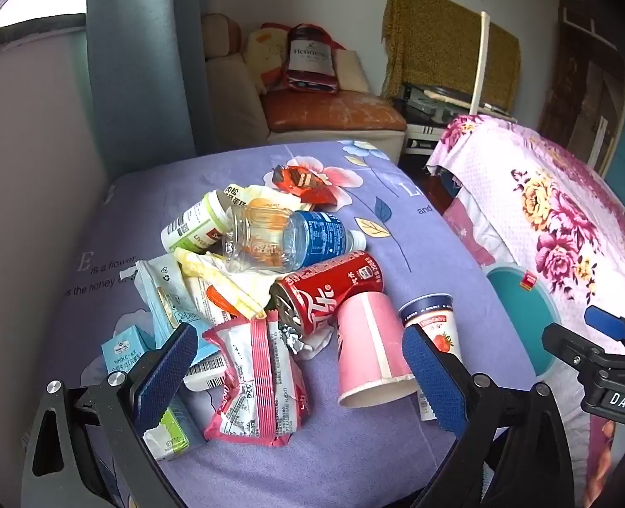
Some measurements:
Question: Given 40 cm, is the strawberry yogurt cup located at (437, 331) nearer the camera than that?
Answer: Yes.

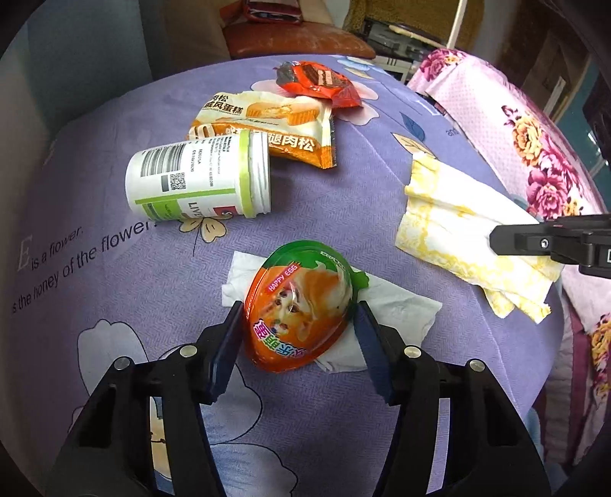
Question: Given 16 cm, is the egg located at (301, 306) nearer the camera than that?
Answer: Yes.

